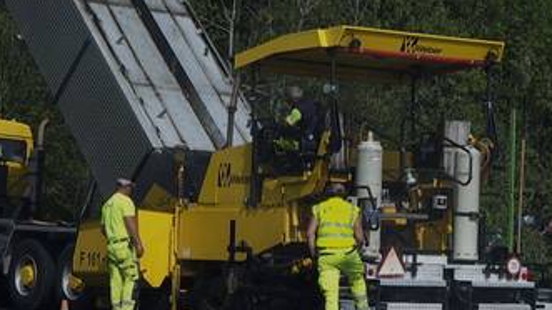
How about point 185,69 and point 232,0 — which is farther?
point 232,0

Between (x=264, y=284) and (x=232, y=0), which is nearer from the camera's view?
(x=264, y=284)

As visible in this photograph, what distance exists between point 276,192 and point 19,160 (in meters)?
7.01

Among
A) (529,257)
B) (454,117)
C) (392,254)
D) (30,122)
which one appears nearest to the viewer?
(392,254)

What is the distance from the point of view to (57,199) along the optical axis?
76.4ft

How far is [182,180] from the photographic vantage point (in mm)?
15289

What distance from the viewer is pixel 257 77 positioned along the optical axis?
1439 cm

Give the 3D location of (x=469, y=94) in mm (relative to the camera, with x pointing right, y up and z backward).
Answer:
(2485, 782, -18682)

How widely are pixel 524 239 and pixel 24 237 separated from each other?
7989 mm

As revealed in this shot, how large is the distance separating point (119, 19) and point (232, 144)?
2.37 metres

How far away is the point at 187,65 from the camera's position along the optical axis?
16396 mm

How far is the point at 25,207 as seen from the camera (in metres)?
18.9

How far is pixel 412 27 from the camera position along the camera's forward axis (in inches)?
967

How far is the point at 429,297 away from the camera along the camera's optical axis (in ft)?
43.1

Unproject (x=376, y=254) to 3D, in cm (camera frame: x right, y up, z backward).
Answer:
(90, -90, -1309)

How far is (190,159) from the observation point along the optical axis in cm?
1541

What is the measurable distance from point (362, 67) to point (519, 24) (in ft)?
40.3

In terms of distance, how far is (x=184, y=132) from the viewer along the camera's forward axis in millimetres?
15790

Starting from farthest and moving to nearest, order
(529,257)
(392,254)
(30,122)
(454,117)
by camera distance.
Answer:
(30,122) → (529,257) → (454,117) → (392,254)

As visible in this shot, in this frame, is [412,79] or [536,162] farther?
[536,162]

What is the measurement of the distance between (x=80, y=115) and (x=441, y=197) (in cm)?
472

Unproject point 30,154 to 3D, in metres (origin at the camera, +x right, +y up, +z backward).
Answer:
(-3.30, 0.01, -19.47)

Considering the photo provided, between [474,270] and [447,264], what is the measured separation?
0.83ft
